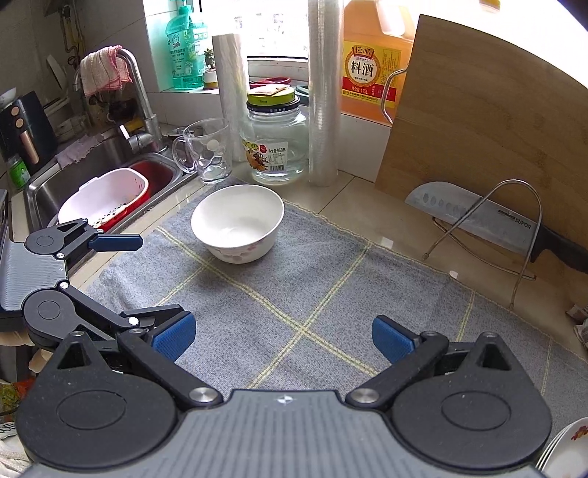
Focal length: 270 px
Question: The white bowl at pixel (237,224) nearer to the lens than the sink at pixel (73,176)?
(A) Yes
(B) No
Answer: A

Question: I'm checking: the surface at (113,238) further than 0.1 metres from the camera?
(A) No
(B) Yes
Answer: B

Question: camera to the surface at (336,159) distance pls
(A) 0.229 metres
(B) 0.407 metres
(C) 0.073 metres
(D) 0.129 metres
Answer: B

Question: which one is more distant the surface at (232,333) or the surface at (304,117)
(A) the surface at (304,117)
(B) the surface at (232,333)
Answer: A

